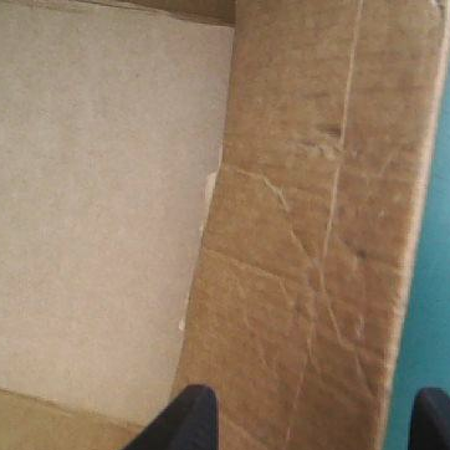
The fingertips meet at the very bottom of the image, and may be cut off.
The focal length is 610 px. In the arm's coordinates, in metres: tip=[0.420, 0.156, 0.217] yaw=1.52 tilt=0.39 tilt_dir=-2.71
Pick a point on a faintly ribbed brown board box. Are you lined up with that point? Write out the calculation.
Faintly ribbed brown board box: at (320, 158)
Where the gripper would land: (367, 344)
Error right in the image ≈ -0.009 m
Error up in the image ≈ 0.064 m
Image right, in the arm's axes = (cos(yaw), sin(yaw)) = (cos(1.52), sin(1.52)) = (0.051, 0.999)
Image up, in the arm's axes = (-sin(yaw), cos(yaw)) = (-0.999, 0.051)
Move = error right × image right + error up × image up = -0.009 × (0.051, 0.999) + 0.064 × (-0.999, 0.051) = (-0.064, -0.006) m
New position = tip + move = (0.420, 0.156) + (-0.064, -0.006) = (0.356, 0.150) m
Length of the move = √((-0.064)² + (-0.006)²) = 0.064 m
Lined up (within 0.02 m)? 0.064 ≥ 0.02, so no
